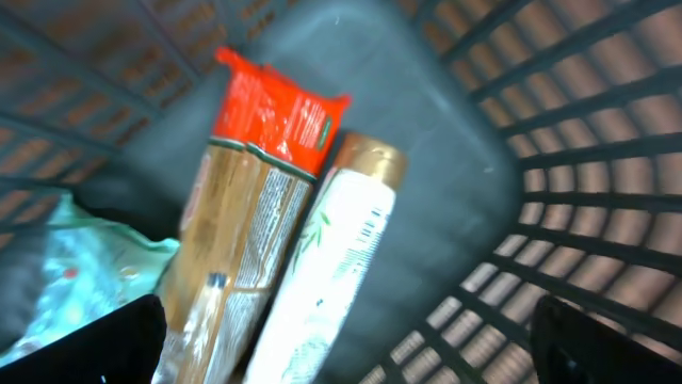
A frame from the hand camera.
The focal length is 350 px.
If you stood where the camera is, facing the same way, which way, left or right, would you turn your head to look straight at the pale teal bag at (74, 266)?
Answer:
Left
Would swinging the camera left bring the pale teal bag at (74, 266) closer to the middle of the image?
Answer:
Yes
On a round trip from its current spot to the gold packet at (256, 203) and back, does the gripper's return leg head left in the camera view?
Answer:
No
